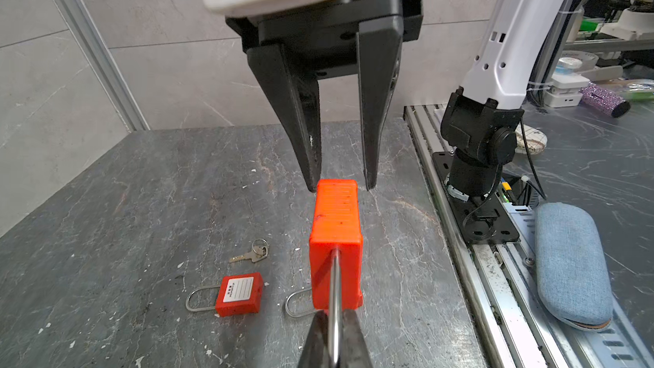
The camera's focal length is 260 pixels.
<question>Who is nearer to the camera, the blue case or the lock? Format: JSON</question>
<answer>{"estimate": "lock"}</answer>
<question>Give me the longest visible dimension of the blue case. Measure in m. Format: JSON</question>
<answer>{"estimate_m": 0.152}</answer>
